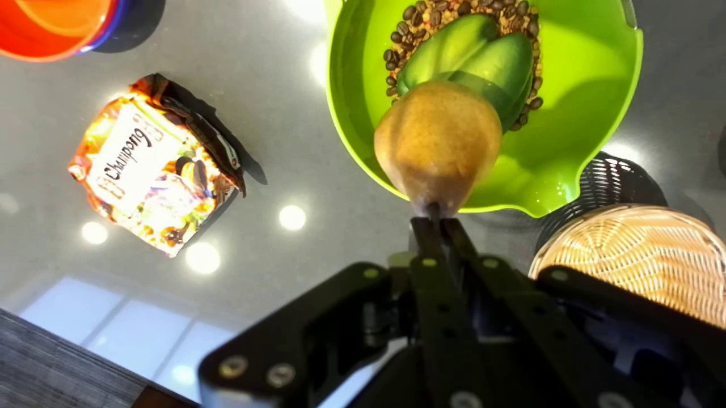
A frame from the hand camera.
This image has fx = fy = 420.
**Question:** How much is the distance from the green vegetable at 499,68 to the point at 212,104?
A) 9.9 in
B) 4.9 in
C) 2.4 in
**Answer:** A)

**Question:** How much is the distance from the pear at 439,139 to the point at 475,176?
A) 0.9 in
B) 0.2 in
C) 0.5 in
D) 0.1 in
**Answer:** A)

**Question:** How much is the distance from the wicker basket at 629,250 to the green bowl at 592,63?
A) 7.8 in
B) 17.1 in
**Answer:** A)

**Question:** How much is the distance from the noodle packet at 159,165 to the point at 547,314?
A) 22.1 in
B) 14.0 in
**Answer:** B)

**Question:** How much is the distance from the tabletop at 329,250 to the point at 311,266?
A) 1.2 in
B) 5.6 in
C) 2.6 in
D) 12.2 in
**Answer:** A)

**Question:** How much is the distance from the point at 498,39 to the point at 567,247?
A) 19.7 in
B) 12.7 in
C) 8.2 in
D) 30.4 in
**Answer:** C)

